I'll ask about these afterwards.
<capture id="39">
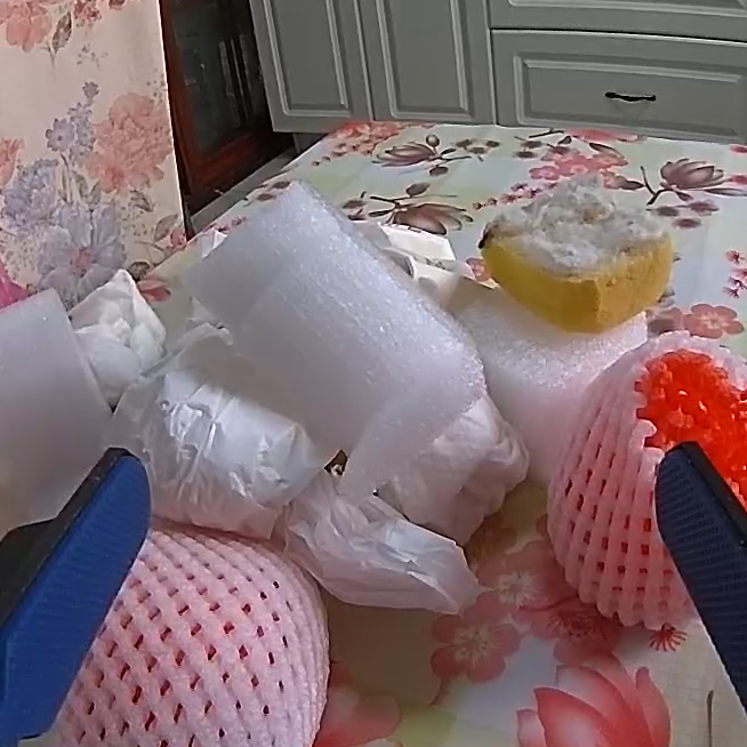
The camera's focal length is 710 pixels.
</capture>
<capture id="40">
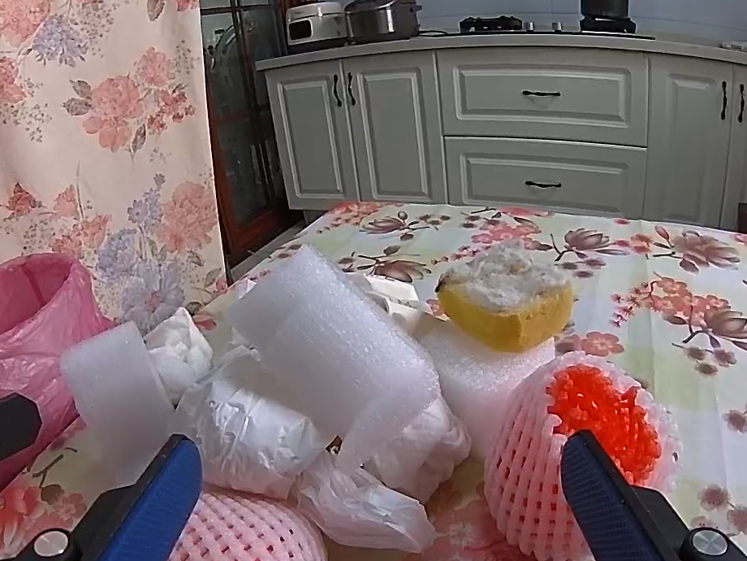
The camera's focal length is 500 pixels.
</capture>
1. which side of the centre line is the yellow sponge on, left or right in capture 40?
Right
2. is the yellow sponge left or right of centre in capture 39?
Right
